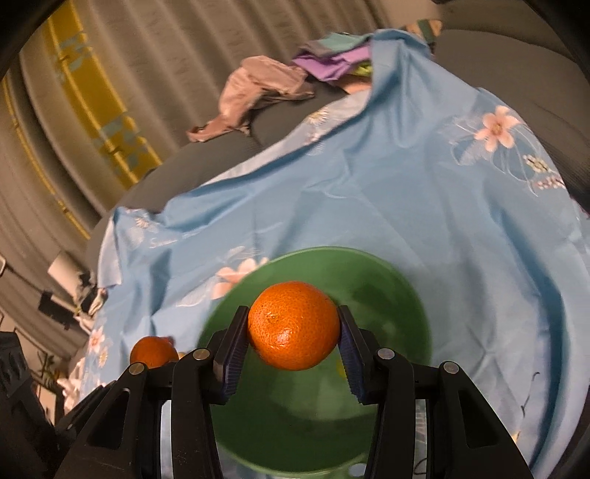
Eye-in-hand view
Q1. How far is it from the surface at (108, 261) over to the surface at (473, 258) (centimeters)? Just the number.
A1. 91.1

Q2. From the camera, how far is the surface at (190, 97) (centimeters)? Just the number.
A2. 74.2

Q3. The surface at (190, 97) is how far from the surface at (354, 196) (centimeters)? Just the number.
A3. 87.4

Q4. Verify: the surface at (108, 261) has smaller depth from the camera than the surface at (473, 258). Write 1 for yes and 0 for no.
A4. 0

Q5. Which one's nearer, the surface at (393, 327) or the surface at (256, 197)?
A5. surface at (393, 327)

